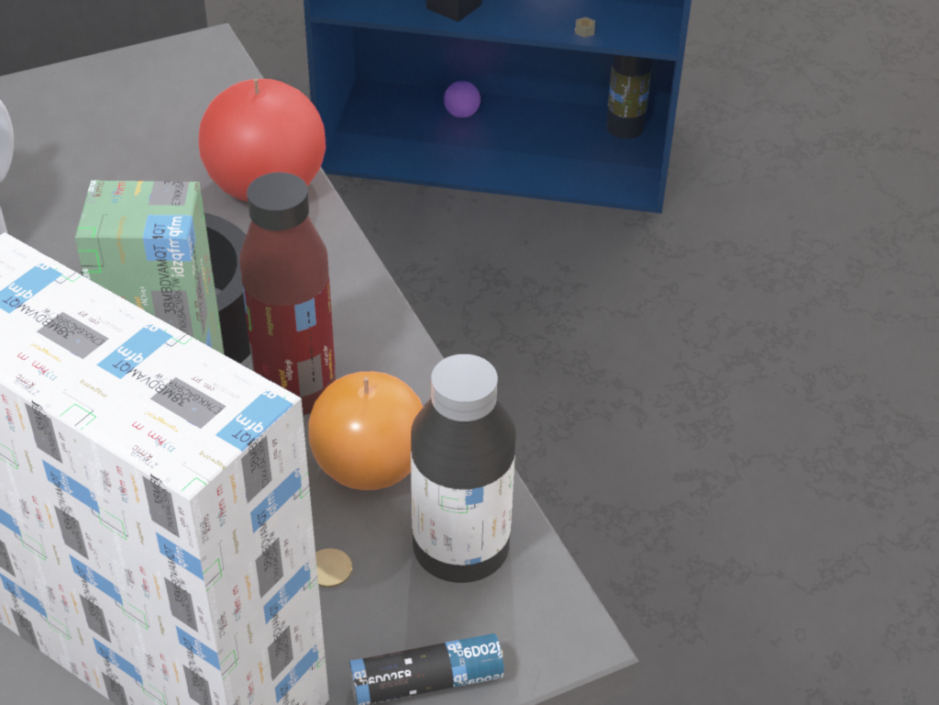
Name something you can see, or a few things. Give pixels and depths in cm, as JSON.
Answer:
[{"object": "bottle", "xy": [287, 289], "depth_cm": 75.6}, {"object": "coin", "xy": [332, 567], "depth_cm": 74.8}]

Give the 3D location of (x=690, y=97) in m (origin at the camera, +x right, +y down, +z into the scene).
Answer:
(0.359, -0.413, 2.419)

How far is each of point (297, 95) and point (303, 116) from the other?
17 mm

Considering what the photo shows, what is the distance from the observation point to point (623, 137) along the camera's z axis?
2.323 metres

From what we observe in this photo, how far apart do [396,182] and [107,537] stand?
5.597 feet

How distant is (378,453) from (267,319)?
0.093 m

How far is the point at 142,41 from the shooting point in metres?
1.195

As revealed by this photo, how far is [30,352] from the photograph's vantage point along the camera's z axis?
0.564 metres

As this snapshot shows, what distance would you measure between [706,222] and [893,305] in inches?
11.71

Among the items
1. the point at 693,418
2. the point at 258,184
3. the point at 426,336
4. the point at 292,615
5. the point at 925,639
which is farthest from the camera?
the point at 693,418

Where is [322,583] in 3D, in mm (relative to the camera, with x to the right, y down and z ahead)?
(-73, 115, 741)

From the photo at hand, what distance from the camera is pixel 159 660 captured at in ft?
2.049

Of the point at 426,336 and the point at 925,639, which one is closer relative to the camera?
the point at 426,336

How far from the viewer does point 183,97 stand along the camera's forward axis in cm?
103.0

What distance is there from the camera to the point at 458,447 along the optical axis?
68.1 cm

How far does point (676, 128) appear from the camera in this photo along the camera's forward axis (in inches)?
92.87

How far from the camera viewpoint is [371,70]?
7.898 ft

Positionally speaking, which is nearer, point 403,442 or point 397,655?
point 397,655
